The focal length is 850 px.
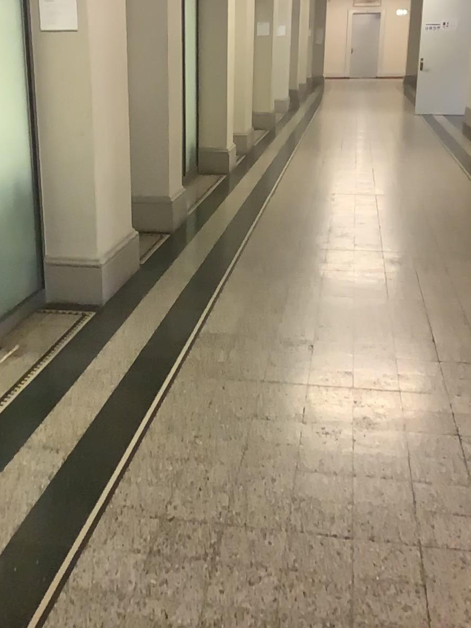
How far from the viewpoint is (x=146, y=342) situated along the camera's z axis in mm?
4327

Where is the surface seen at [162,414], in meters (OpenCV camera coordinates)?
(-0.30, 0.42, 3.53)

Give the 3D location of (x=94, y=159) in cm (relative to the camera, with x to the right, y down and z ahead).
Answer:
(-79, -87, 471)

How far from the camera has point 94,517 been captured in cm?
275

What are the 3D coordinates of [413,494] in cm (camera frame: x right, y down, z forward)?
(60, 61, 293)

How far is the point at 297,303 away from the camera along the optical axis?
16.3ft

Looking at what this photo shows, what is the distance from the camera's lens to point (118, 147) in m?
4.94

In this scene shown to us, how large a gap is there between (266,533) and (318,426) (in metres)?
0.83

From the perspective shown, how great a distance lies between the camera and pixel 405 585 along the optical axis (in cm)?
245

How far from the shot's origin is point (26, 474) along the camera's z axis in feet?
9.89

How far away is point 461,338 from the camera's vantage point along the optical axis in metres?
4.47

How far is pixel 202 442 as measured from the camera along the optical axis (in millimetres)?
3296

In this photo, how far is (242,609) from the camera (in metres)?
2.32
